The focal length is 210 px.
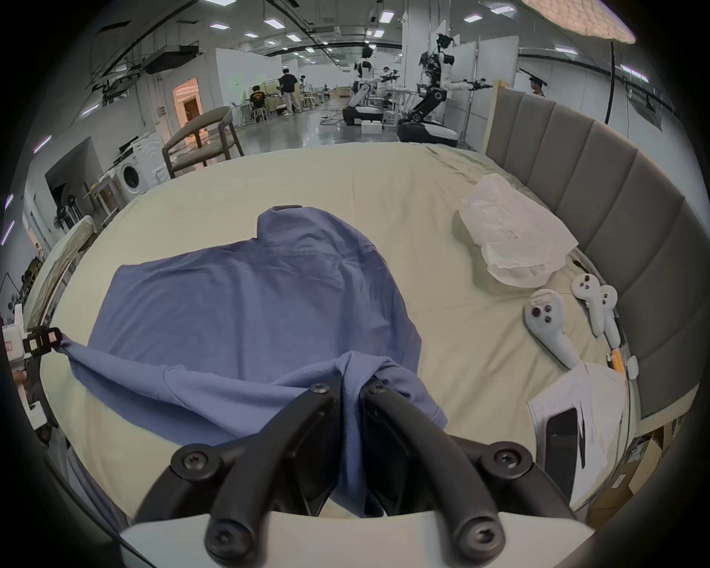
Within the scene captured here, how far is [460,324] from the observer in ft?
0.814

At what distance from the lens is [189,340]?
0.231m

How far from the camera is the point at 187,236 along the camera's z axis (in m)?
0.378

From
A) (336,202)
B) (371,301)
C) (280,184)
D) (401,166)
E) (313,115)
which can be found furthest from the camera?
(313,115)

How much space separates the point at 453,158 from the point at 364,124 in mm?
2739

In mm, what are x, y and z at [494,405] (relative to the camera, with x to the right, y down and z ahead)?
(161, 140, 181)

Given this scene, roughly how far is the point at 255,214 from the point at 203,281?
0.620 ft

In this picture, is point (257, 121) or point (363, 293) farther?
point (257, 121)

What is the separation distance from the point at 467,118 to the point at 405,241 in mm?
3368

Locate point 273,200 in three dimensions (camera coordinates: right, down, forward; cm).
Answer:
(-18.9, -19.4, 43.9)

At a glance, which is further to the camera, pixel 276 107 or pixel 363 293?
pixel 276 107

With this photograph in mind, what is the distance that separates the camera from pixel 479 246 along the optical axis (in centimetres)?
32.9

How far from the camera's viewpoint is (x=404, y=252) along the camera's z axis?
1.071 ft

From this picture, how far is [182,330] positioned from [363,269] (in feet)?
0.954

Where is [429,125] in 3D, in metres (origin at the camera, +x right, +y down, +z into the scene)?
(0.813, -1.744, 1.790)

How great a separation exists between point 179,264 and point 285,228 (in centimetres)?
23.6

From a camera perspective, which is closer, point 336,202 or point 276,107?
point 336,202

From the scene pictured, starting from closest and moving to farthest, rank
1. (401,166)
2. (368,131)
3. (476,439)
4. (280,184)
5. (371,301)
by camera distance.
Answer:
(476,439) < (371,301) < (280,184) < (401,166) < (368,131)

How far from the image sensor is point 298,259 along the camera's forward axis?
31.5cm

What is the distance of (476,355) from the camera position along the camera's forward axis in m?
0.222

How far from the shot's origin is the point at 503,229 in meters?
0.279

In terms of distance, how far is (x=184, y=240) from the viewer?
37.0cm

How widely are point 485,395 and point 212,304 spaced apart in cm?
38.5
